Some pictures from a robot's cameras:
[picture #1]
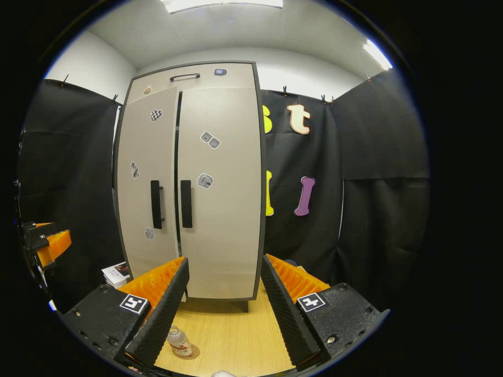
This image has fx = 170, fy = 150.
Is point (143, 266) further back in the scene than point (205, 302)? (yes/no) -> No
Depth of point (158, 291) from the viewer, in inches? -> 2.9 inches
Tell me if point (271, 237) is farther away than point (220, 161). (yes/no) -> Yes
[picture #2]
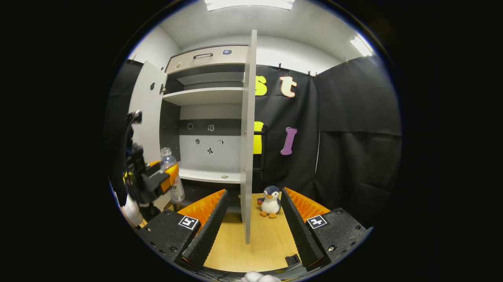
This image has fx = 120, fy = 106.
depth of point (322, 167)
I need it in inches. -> 43.0 inches
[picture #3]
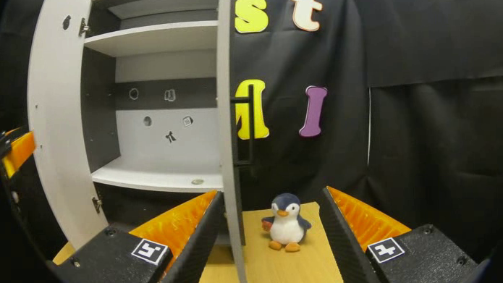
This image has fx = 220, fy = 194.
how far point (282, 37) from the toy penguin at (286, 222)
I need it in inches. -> 38.8 inches
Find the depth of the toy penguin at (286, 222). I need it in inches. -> 26.4 inches
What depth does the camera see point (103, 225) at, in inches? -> 21.6 inches
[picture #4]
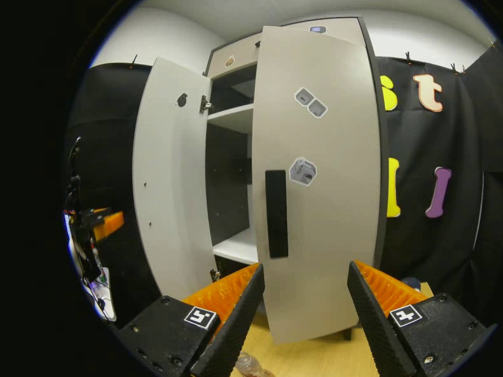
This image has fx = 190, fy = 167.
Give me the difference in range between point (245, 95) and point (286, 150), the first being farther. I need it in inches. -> 16.4 inches
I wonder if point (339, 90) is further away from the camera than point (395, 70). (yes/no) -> No
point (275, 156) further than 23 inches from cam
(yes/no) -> No
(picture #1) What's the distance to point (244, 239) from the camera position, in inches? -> 18.8 inches
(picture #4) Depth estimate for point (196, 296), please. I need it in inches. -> 3.8 inches
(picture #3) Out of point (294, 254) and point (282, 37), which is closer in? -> Point (294, 254)
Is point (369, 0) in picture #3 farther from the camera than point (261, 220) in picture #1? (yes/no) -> Yes
